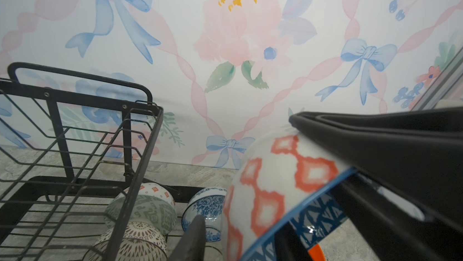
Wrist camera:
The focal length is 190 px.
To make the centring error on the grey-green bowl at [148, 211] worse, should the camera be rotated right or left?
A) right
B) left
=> A) right
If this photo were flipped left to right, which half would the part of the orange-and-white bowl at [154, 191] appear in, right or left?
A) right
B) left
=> A) right
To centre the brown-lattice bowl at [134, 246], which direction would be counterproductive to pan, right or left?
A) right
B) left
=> A) right
